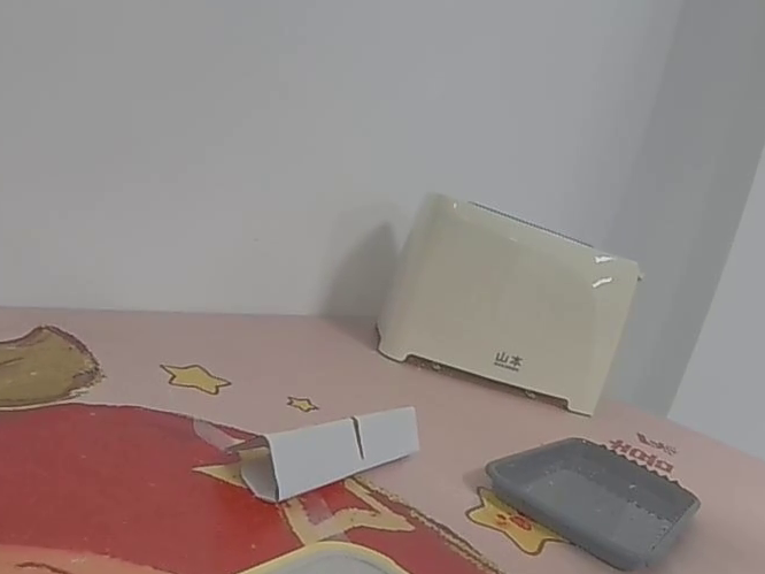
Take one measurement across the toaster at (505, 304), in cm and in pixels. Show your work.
Physical span ≈ 23.3 cm
Endpoints: (398, 269), (618, 342)
Span in the image = sqrt((618 - 398)^2 + (342 - 269)^2) = 232 px
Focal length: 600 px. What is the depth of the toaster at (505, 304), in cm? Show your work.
Distance from the camera = focal length * physical span / span in the image = 600 * 23.3 / 232 = 60.3 cm
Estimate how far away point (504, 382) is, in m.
0.589
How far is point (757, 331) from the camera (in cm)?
129.0
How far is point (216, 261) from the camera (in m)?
0.488
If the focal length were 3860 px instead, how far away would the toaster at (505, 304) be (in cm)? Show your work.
Distance from the camera = focal length * physical span / span in the image = 3860 * 23.3 / 232 = 387.7 cm
